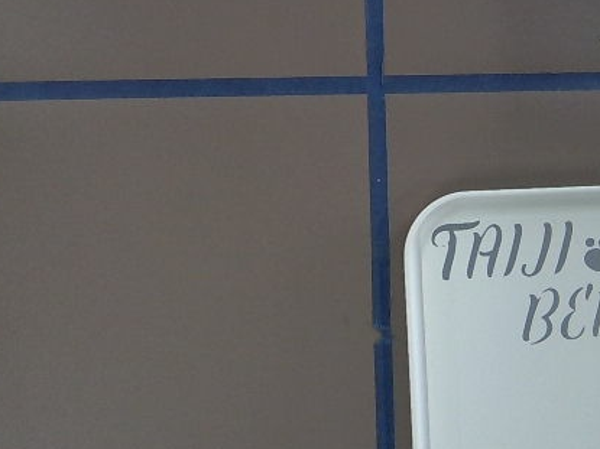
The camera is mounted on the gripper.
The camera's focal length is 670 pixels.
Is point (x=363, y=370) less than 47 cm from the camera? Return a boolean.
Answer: true
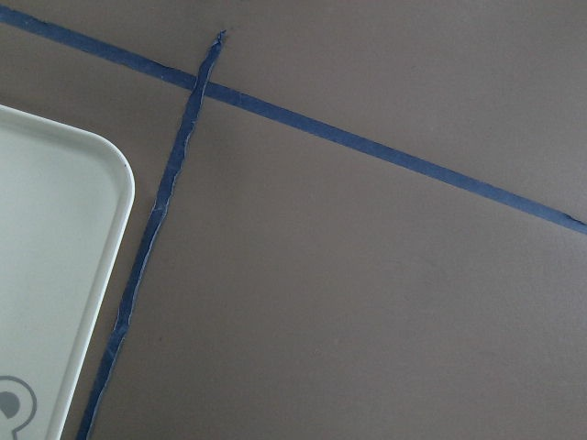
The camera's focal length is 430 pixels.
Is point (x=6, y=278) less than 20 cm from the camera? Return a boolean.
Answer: false
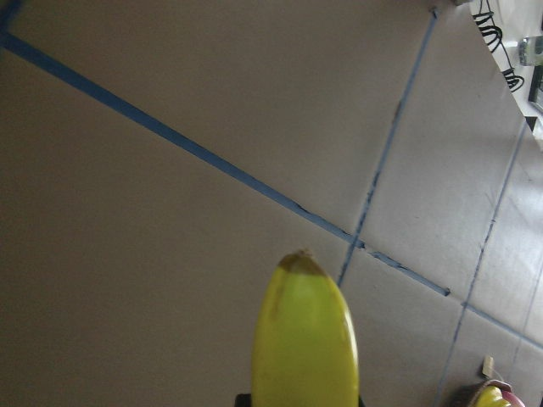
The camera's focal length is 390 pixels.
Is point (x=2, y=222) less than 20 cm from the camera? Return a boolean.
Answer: false
